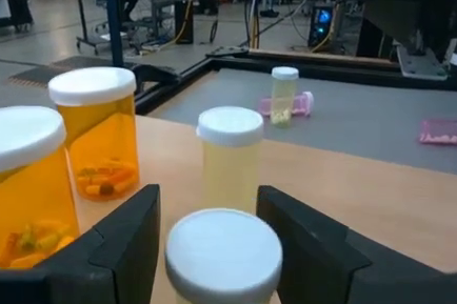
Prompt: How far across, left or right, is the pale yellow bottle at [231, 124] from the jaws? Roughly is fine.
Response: Right by 0.01 metres.

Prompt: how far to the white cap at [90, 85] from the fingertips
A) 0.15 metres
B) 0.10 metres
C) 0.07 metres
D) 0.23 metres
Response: B

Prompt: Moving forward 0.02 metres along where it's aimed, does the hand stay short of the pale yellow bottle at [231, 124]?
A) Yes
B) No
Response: A

